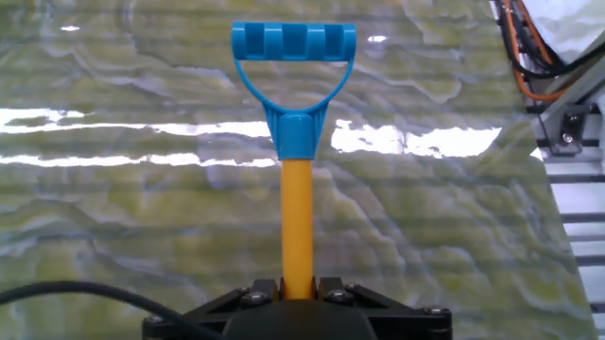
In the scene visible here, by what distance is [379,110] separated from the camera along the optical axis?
426 millimetres

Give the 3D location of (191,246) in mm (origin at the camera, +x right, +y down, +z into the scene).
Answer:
(-92, 65, 346)

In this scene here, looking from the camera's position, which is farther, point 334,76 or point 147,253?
point 334,76

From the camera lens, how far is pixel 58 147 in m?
0.370

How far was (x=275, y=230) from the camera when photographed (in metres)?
0.360

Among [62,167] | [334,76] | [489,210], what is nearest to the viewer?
[62,167]

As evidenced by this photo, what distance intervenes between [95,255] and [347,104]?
0.260 meters

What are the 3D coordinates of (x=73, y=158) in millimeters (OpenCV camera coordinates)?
(-199, -7, 368)

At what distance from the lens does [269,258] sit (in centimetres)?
35.0

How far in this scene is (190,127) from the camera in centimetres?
39.4

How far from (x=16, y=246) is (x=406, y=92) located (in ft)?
1.218

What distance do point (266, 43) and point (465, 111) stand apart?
328mm

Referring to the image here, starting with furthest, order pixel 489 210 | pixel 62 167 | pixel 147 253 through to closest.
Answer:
pixel 489 210 > pixel 62 167 > pixel 147 253

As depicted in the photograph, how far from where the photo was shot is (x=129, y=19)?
0.440 metres

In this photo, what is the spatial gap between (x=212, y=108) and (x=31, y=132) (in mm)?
156

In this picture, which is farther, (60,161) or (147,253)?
(60,161)

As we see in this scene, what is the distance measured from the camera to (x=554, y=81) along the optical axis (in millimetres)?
433

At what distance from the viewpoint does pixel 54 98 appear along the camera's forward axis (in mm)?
391

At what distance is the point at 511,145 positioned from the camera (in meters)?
0.425

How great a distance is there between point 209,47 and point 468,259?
0.318m

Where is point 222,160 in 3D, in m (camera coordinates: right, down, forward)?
(-0.074, -0.005, 0.383)

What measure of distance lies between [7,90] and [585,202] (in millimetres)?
548

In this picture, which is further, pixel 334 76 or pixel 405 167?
pixel 334 76
